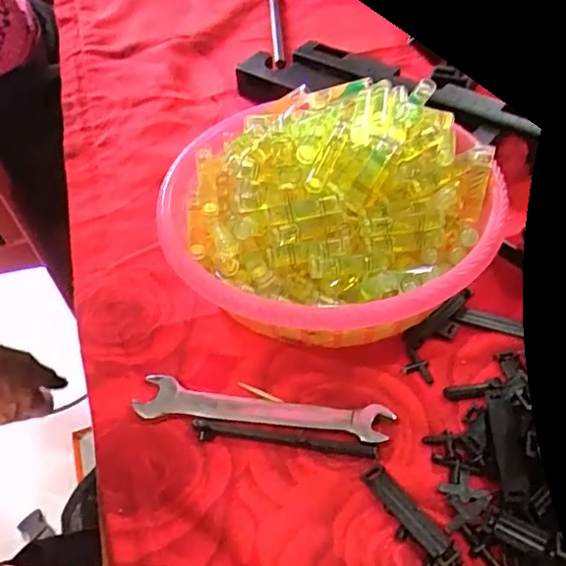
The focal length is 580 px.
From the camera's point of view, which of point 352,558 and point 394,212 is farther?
point 394,212

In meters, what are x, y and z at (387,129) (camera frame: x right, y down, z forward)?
(0.055, -0.080, 0.302)

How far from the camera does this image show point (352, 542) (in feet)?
0.742

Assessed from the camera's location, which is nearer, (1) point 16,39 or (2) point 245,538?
(2) point 245,538

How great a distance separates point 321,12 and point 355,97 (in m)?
0.254

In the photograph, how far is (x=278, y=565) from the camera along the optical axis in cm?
22.1

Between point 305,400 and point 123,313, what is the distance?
107 mm

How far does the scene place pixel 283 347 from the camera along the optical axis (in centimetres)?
28.5

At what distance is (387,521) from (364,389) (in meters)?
0.059

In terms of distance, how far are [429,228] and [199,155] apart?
0.131 metres

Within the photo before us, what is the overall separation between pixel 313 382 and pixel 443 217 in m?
0.105

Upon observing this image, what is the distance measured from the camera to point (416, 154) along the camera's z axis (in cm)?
29.6

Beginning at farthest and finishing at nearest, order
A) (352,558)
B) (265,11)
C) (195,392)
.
1. (265,11)
2. (195,392)
3. (352,558)

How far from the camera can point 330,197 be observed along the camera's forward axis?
0.288 m

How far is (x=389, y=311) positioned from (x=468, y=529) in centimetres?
9.0

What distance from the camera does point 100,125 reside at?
42.3 cm

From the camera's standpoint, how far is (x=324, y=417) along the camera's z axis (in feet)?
0.861

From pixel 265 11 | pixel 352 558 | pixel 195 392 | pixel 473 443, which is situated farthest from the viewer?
pixel 265 11

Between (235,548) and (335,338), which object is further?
(335,338)

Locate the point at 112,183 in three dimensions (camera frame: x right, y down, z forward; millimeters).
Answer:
(-113, -66, 384)

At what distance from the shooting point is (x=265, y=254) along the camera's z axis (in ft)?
0.922

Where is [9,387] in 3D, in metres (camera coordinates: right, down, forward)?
(-0.274, 0.105, 0.578)

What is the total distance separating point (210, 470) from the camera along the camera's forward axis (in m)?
0.250
